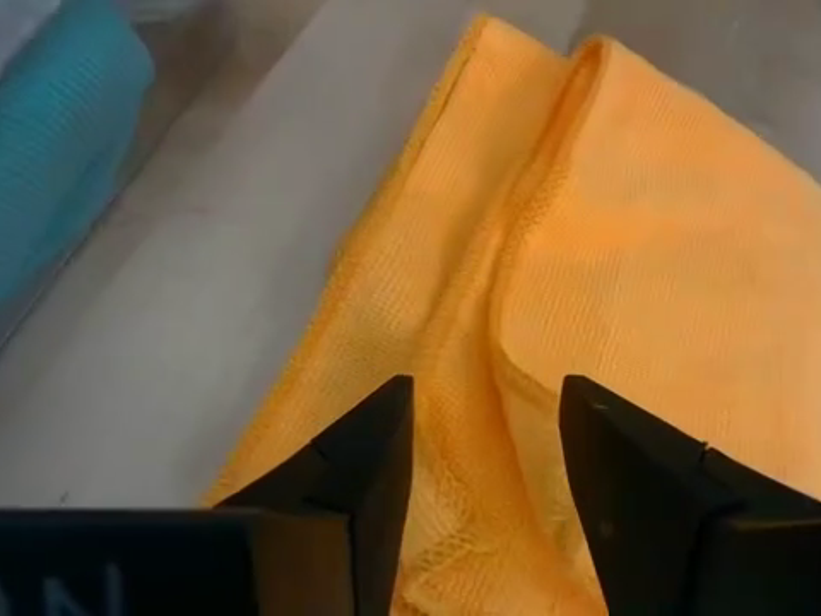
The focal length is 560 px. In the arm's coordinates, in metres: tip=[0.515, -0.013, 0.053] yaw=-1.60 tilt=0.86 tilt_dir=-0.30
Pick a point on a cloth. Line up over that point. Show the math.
Cloth: at (592, 236)
Where the gripper would land: (442, 443)
Gap right in the image ≈ 0.052 m
Gap up in the image ≈ 0.072 m
Image right, in the arm's axes = (cos(yaw), sin(yaw)) = (cos(-1.60), sin(-1.60)) = (-0.029, -1.000)
Image up, in the arm's axes = (-sin(yaw), cos(yaw)) = (1.000, -0.029)
Move = gap right · image right + gap up · image up = 0.052 · (-0.029, -1.000) + 0.072 · (1.000, -0.029) = (0.070, -0.054) m
Target = tip + move = (0.515, -0.013) + (0.070, -0.054) = (0.585, -0.067) m
Length of the move = √(0.070² + (-0.054)²) = 0.088 m
Lined up already (within 0.02 m)? 0.088 ≥ 0.02, so no
